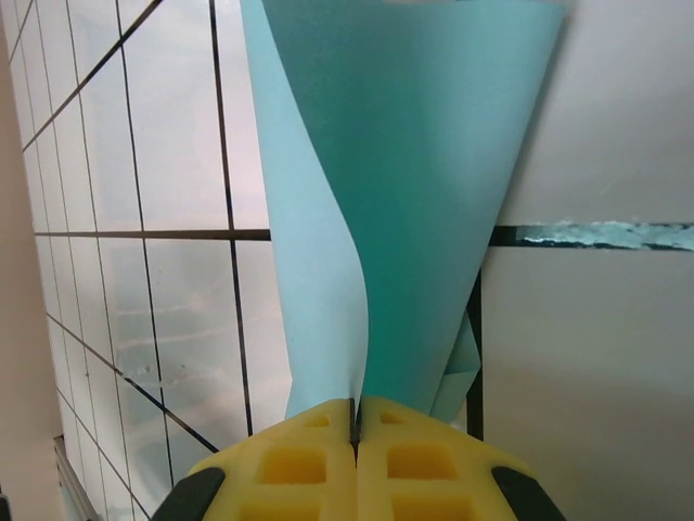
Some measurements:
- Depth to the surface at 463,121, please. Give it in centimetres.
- Approximately 8 cm.
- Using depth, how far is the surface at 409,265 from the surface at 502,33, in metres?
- Straight line: 0.05 m.
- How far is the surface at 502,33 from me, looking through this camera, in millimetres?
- Approximately 75 mm.
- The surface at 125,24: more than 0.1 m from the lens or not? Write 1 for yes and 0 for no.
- 1
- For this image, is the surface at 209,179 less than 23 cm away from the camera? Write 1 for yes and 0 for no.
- 1
